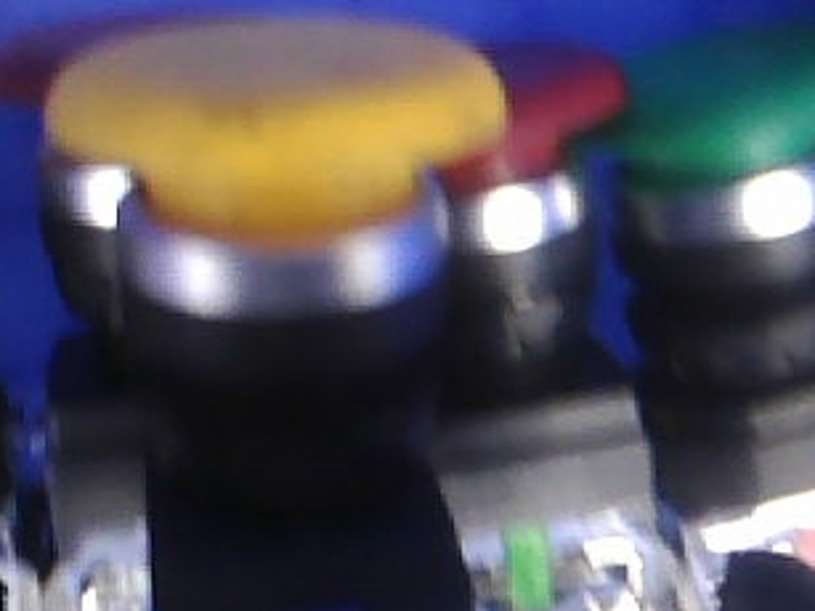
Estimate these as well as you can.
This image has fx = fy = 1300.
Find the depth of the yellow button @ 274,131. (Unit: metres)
0.11 metres
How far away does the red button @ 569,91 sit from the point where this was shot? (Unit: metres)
0.14 metres
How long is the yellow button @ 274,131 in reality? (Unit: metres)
0.04 metres
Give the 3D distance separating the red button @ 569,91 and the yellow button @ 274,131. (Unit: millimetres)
41 millimetres
